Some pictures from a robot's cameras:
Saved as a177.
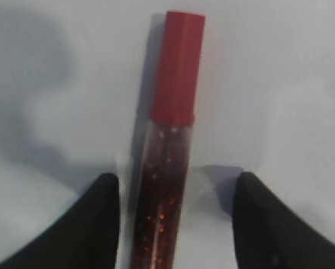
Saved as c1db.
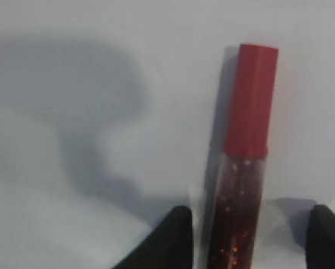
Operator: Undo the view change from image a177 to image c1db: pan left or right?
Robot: right
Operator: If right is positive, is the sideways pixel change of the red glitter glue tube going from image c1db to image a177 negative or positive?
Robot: negative
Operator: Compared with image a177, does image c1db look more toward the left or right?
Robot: left
